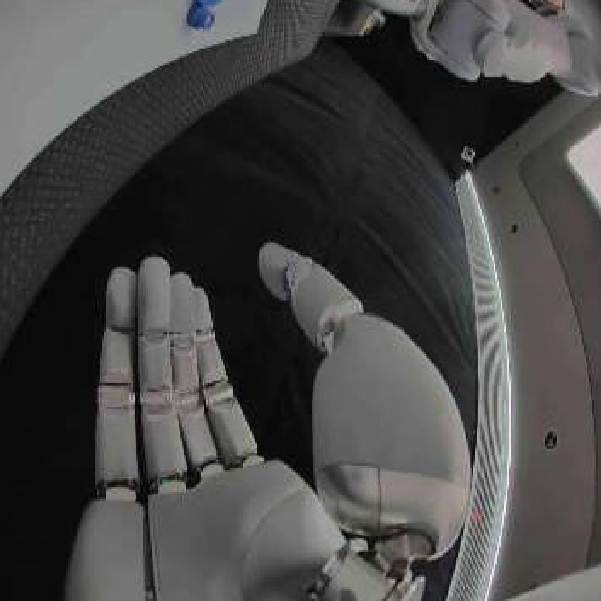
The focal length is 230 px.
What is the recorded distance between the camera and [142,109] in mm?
171

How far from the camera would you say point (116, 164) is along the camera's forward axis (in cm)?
17.8

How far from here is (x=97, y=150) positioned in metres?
0.143

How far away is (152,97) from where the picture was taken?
0.175m

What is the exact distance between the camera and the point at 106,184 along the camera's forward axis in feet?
0.583

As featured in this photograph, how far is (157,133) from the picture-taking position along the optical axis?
8.64 inches

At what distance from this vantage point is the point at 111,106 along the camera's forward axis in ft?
0.429

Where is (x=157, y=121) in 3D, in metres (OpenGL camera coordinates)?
(-0.157, 0.173, -0.206)

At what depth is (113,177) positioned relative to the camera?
0.183 meters

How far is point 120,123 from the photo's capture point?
0.500 ft
